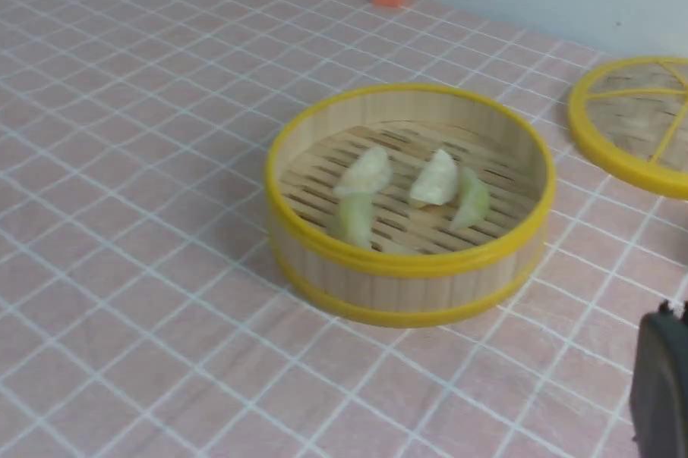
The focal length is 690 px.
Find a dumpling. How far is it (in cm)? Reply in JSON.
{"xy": [367, 176], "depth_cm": 52.4}
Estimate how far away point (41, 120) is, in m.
0.67
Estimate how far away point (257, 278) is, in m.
0.52
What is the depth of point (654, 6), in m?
0.75
